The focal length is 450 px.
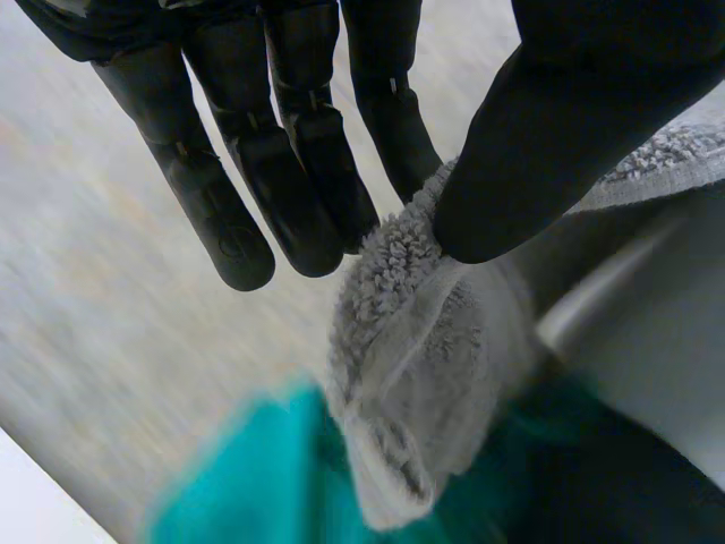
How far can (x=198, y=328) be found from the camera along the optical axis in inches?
21.04

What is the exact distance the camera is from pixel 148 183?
1.753ft

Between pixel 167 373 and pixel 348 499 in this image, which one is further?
pixel 167 373

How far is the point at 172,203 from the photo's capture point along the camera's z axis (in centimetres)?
53.7

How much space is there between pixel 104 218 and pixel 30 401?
227 mm

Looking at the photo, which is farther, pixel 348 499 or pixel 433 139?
pixel 433 139

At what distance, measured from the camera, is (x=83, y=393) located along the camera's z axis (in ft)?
1.685

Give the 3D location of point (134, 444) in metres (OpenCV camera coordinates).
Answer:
(-0.270, 0.199, 0.519)

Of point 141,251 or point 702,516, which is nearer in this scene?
point 702,516

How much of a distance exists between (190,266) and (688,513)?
50.4 cm

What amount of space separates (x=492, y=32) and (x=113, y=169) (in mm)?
523

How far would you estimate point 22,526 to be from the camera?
44.4 cm

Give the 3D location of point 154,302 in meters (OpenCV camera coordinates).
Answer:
(-0.249, 0.031, 0.529)

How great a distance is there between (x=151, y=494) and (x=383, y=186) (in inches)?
18.39

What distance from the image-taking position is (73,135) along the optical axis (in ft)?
1.723

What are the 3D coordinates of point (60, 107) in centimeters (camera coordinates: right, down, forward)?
(-36.1, -20.1, 52.5)

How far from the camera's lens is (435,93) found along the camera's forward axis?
588mm

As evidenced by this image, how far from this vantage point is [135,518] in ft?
1.689

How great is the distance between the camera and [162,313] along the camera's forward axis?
20.85 inches

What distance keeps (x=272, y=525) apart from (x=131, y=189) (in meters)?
0.456
